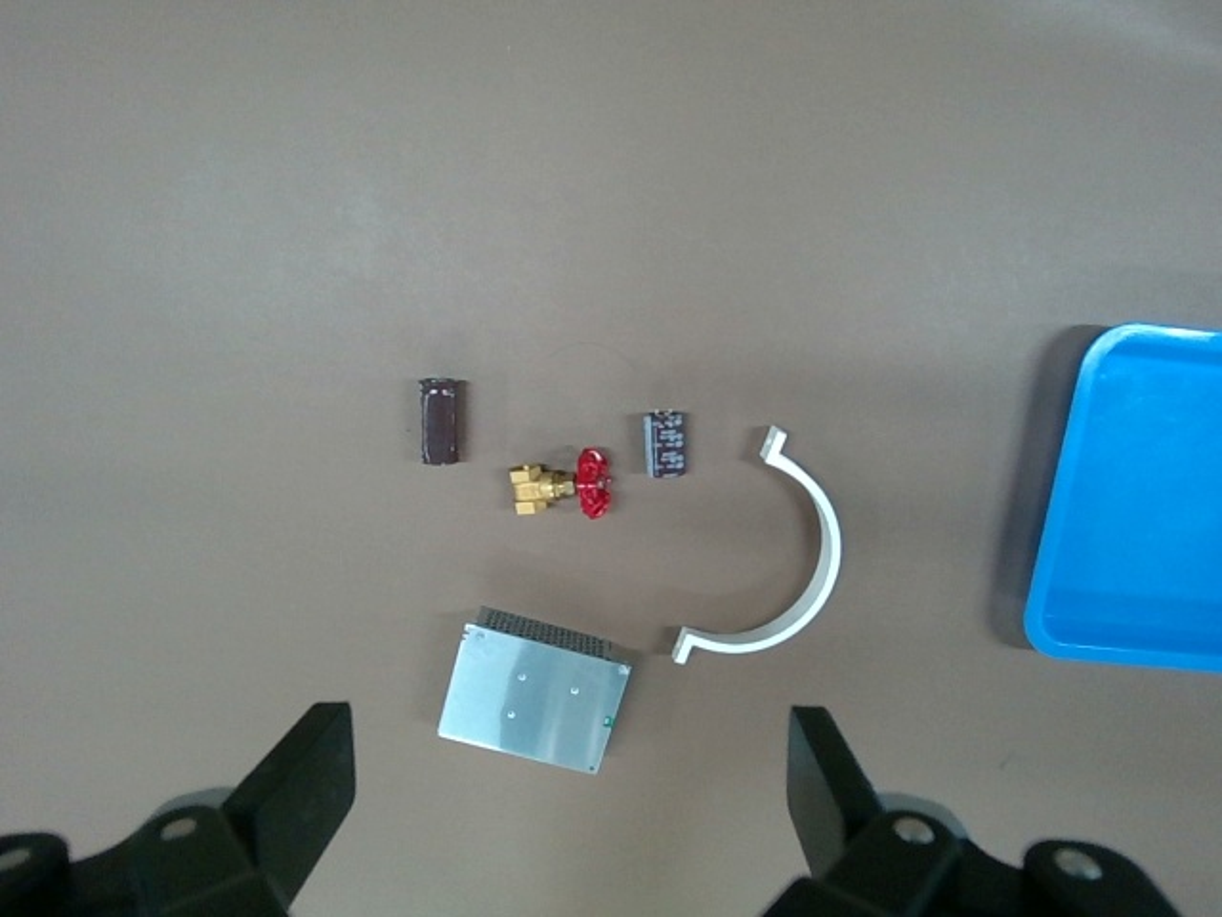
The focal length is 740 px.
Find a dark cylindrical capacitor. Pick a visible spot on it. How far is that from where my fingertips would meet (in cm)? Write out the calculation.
Where the fingertips would meet: at (570, 746), depth ≈ 16.4 cm
Dark cylindrical capacitor: at (440, 392), depth ≈ 53.8 cm
Ahead = object depth − fingertip depth = 53.8 − 16.4 = 37.4 cm
Right of the fingertips ≈ -11.8 cm
Down from the fingertips ≈ -11.6 cm
Total distance = √(ahead² + right² + down²) = √(37.4² + (-11.8)² + (-11.6)²) = 40.9 cm
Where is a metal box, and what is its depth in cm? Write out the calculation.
Location: (537, 688)
Edge pixels: (455, 669), (617, 712)
Span in pixels = √((617 − 455)² + (712 − 669)²) = 168 px
Physical span ≈ 12.9 cm
Distance from the camera = focal length × physical span / span in pixels = 740 × 12.9 / 168 = 56.8 cm
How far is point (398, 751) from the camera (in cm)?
61.9
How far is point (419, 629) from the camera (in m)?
0.60
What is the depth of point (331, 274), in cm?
54.1
